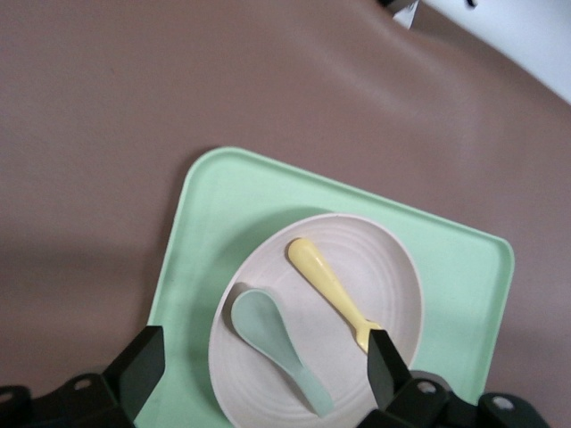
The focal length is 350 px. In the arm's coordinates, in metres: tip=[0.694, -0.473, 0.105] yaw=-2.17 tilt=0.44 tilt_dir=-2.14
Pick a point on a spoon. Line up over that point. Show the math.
Spoon: pixel (256, 316)
Where the gripper would land: (222, 299)
Gap right in the image ~ 0.024 m
Gap up in the image ~ -0.015 m
Image right, in the arm's axes = (cos(yaw), sin(yaw)) = (cos(-2.17), sin(-2.17)) = (-0.564, -0.826)
Image up, in the arm's axes = (-sin(yaw), cos(yaw)) = (0.826, -0.564)
Move = gap right * image right + gap up * image up = 0.024 * (-0.564, -0.826) + (-0.015) * (0.826, -0.564) = (-0.026, -0.011) m
Goal = tip + move = (0.694, -0.473) + (-0.026, -0.011) = (0.668, -0.484) m
Distance to move = sqrt((-0.026)**2 + (-0.011)**2) = 0.028 m
Lined up before the move (within 0.02 m)? 0.028 >= 0.02, so no
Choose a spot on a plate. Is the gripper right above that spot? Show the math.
Plate: pixel (256, 394)
Where the gripper would land: (222, 299)
Gap right in the image ~ 0.024 m
Gap up in the image ~ -0.078 m
Image right, in the arm's axes = (cos(yaw), sin(yaw)) = (cos(-2.17), sin(-2.17)) = (-0.564, -0.826)
Image up, in the arm's axes = (-sin(yaw), cos(yaw)) = (0.826, -0.564)
Move = gap right * image right + gap up * image up = 0.024 * (-0.564, -0.826) + (-0.078) * (0.826, -0.564) = (-0.078, 0.024) m
Goal = tip + move = (0.694, -0.473) + (-0.078, 0.024) = (0.616, -0.449) m
Distance to move = sqrt((-0.078)**2 + 0.024**2) = 0.082 m
Lined up (within 0.02 m)? 0.082 >= 0.02, so no
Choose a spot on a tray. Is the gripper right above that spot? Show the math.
Tray: pixel (241, 195)
Where the gripper would land: (222, 299)
Gap right in the image ~ 0.021 m
Gap up in the image ~ 0.072 m
Image right, in the arm's axes = (cos(yaw), sin(yaw)) = (cos(-2.17), sin(-2.17)) = (-0.564, -0.826)
Image up, in the arm's axes = (-sin(yaw), cos(yaw)) = (0.826, -0.564)
Move = gap right * image right + gap up * image up = 0.021 * (-0.564, -0.826) + 0.072 * (0.826, -0.564) = (0.048, -0.058) m
Goal = tip + move = (0.694, -0.473) + (0.048, -0.058) = (0.742, -0.531) m
Distance to move = sqrt(0.048**2 + (-0.058)**2) = 0.075 m
Lined up (within 0.02 m)? 0.075 >= 0.02, so no
